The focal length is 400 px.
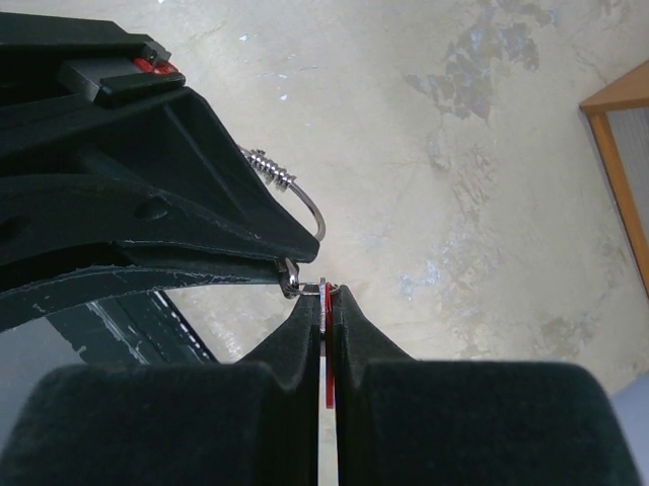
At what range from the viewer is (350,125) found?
1.494 ft

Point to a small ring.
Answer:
(304, 293)

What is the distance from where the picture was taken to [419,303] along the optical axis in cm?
52.0

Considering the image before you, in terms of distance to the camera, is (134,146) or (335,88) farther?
(335,88)

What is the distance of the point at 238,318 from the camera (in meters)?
0.48

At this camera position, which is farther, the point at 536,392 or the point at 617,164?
the point at 617,164

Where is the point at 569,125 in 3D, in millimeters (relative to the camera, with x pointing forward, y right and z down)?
(507, 307, -159)

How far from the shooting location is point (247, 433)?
0.03m

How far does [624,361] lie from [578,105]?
39.7cm

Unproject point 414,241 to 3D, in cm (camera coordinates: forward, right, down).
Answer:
(50.1, 10.4, -0.9)

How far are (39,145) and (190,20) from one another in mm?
397

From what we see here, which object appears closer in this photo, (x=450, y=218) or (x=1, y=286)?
(x=1, y=286)

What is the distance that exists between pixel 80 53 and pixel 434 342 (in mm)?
512

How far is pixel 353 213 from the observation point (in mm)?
478

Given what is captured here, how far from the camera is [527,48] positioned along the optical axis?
47.6cm

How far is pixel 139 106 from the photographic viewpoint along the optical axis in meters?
0.11

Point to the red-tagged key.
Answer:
(330, 349)

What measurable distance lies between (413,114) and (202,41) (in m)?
0.24

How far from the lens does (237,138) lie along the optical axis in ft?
1.43
